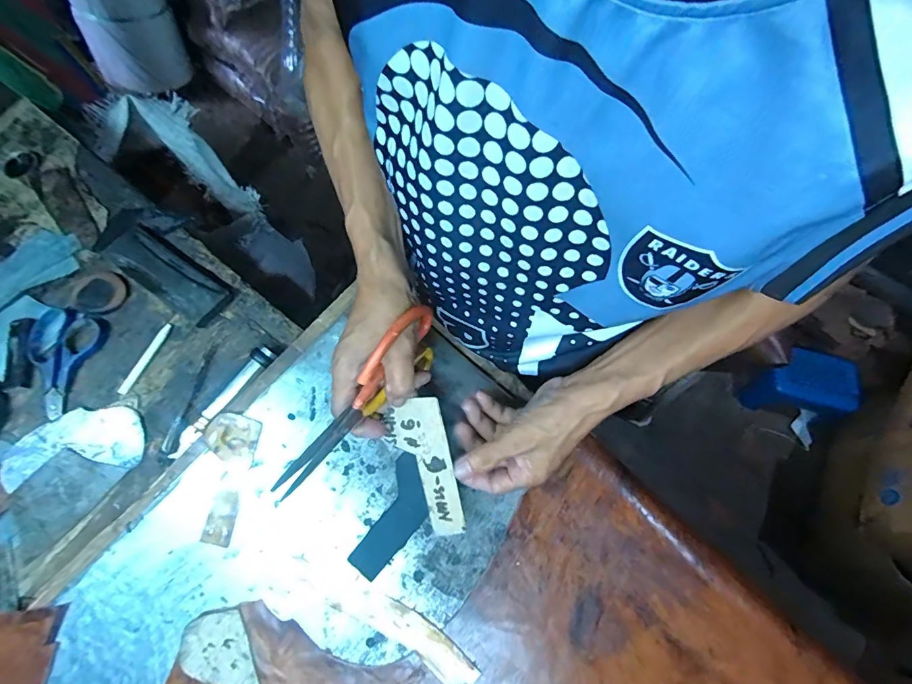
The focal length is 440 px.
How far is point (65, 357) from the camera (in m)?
0.469
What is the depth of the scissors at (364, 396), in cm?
35.8
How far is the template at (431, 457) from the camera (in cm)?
38.8
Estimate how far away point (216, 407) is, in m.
0.449
